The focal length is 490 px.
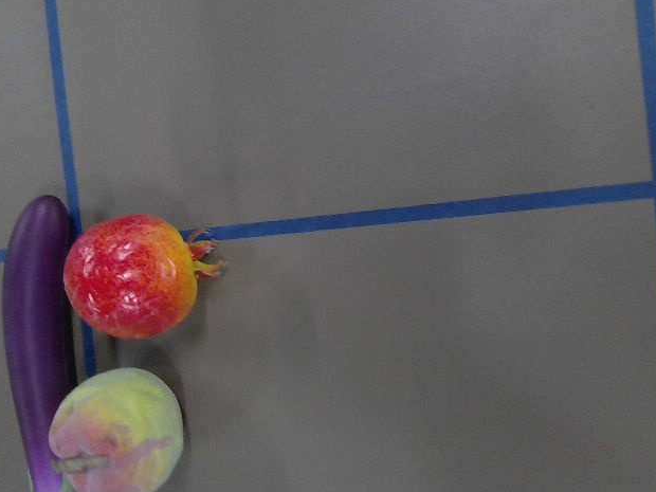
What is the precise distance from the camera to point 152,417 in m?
0.302

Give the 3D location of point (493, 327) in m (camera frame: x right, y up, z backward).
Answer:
(0.104, -0.051, -0.308)

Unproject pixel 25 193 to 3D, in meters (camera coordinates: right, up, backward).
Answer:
(-0.236, 0.041, -0.380)

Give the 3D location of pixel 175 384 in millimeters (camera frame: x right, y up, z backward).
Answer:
(-112, -101, -356)

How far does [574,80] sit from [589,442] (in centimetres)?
22.0

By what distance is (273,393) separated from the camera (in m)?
0.341

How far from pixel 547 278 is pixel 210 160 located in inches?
9.34

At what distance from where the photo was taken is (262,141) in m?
0.336

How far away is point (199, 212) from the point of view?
34.8cm

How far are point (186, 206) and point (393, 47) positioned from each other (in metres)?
0.179

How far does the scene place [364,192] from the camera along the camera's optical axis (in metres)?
0.322

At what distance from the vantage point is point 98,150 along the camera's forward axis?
36.4 cm

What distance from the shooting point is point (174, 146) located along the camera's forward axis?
0.351 meters

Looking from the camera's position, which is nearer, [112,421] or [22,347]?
[112,421]

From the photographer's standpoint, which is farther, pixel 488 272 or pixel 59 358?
pixel 59 358

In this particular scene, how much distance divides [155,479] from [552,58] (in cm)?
35.4

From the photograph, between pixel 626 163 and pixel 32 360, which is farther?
pixel 32 360

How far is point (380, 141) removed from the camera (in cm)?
31.9

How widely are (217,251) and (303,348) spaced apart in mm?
91

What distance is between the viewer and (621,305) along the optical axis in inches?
11.50

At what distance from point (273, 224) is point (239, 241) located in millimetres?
28
